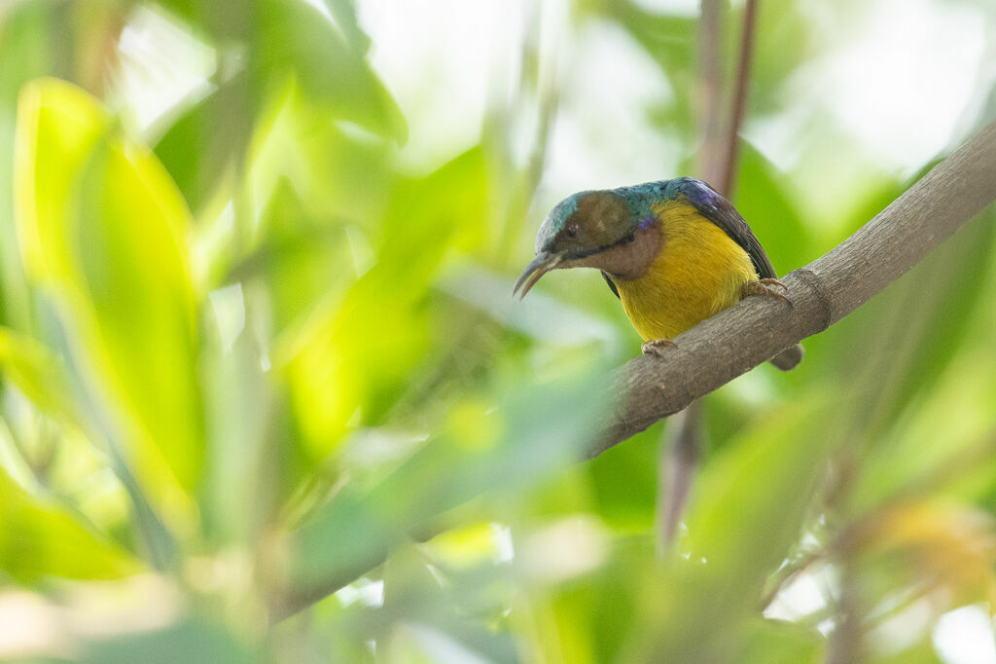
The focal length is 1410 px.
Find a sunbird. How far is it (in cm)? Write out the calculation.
Location: (660, 255)
Endpoints: (543, 223), (784, 289)
Apparent size = sqrt((784 - 543)^2 + (289 - 223)^2) = 250 px
True size: about 7.0 cm
Depth = focal length * true size / apparent size = 1410 * 7.0 / 250 = 39.5 cm
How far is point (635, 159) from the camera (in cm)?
40.5
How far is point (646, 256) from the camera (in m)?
0.402
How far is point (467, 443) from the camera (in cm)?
24.6
